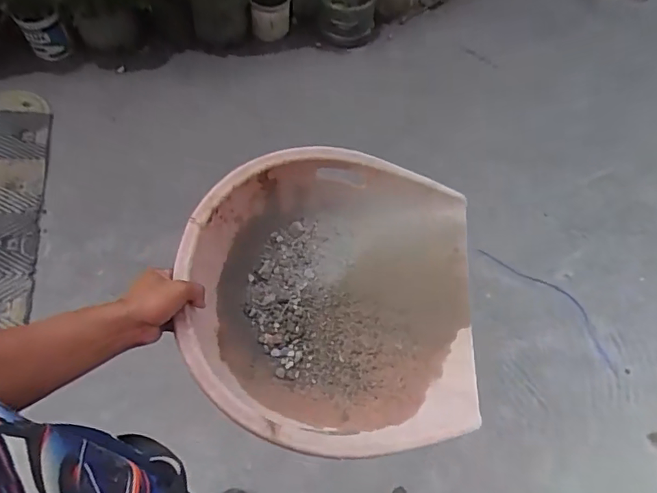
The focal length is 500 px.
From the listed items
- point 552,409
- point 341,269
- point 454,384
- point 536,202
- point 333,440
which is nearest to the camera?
point 333,440

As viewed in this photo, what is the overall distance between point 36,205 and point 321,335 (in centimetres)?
142.2

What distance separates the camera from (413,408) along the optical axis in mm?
684

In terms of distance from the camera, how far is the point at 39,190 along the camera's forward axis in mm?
1781

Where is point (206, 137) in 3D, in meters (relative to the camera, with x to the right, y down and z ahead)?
(-0.496, -0.441, 2.031)

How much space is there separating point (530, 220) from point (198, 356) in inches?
62.67

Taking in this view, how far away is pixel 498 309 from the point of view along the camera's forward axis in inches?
63.56

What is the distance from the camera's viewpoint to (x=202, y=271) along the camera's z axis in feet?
2.24

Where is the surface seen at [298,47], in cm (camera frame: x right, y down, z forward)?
(-12.9, -87.5, 219.4)

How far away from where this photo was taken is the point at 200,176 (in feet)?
6.38

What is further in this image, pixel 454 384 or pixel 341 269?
pixel 341 269

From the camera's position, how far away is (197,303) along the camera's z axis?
25.27 inches

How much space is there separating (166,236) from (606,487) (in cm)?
153.7

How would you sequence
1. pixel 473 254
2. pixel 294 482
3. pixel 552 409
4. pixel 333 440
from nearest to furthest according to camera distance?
pixel 333 440, pixel 294 482, pixel 552 409, pixel 473 254

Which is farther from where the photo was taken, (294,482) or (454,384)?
(294,482)

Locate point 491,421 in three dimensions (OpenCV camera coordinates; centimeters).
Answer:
(47.4, 50.8, 145.6)

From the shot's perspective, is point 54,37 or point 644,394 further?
point 54,37

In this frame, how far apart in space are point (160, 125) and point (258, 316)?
1533 millimetres

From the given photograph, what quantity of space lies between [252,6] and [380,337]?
1.81 metres

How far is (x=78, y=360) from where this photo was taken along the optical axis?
0.54 m

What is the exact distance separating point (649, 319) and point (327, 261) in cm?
134.2

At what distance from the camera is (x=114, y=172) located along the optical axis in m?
1.90

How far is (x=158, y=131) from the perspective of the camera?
204.7cm
